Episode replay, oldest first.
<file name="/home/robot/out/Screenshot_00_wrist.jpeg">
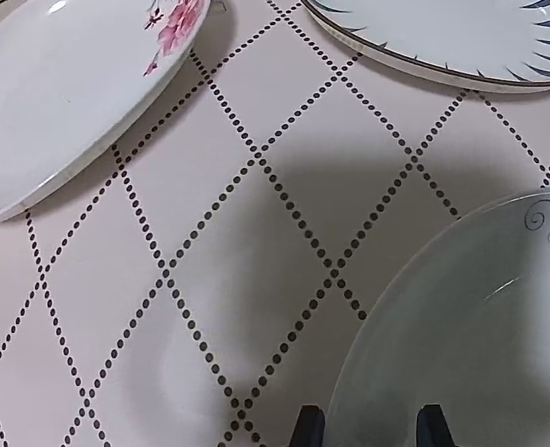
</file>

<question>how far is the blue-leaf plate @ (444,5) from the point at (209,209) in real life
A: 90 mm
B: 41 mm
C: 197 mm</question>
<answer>C</answer>
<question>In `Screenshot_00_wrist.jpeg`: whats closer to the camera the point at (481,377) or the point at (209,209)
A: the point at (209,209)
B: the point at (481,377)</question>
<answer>B</answer>
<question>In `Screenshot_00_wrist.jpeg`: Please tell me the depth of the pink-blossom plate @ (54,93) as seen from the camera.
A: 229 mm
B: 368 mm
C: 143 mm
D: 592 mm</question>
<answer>A</answer>
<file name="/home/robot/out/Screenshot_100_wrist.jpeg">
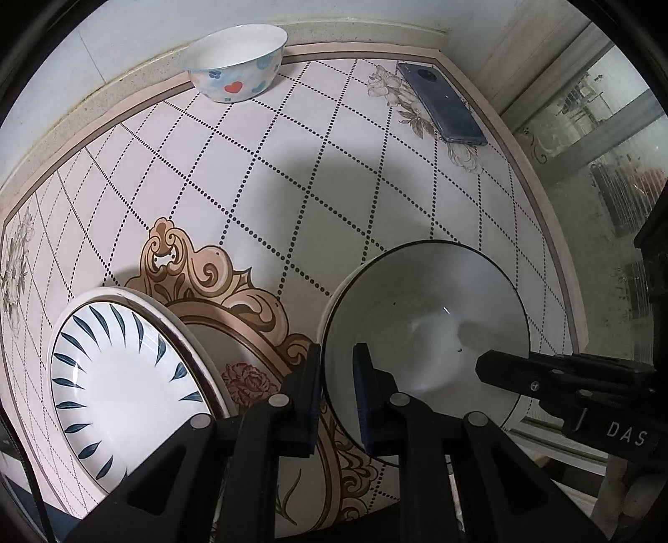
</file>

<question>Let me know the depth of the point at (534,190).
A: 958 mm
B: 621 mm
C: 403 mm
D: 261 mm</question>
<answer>D</answer>
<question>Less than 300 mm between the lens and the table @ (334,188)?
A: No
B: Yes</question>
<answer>B</answer>
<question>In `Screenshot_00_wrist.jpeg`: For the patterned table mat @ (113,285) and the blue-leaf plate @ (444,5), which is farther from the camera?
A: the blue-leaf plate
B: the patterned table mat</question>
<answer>A</answer>
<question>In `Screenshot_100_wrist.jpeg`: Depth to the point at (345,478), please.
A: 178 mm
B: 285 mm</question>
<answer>A</answer>
